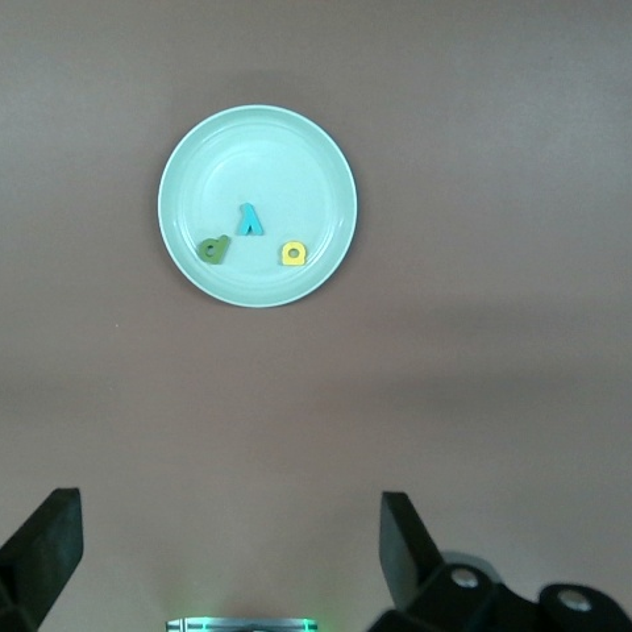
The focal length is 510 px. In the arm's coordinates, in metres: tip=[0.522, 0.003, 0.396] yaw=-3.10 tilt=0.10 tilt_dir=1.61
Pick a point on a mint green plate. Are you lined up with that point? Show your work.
Mint green plate: pixel (263, 157)
Spot straight below the gripper: (255, 296)
Error right in the picture ≈ 0.010 m
Error up in the picture ≈ 0.141 m
Picture right, in the arm's axes = (cos(yaw), sin(yaw)) = (cos(-3.10), sin(-3.10)) = (-0.999, -0.042)
Picture up, in the arm's axes = (-sin(yaw), cos(yaw)) = (0.042, -0.999)
Move = error right × picture right + error up × picture up = 0.010 × (-0.999, -0.042) + 0.141 × (0.042, -0.999) = (-0.004, -0.141) m
Target = tip + move = (0.522, 0.003) + (-0.004, -0.141) = (0.518, -0.138) m
Length of the move = √((-0.004)² + (-0.141)²) = 0.141 m
Lined up (within 0.02 m)? 0.141 ≥ 0.02, so no
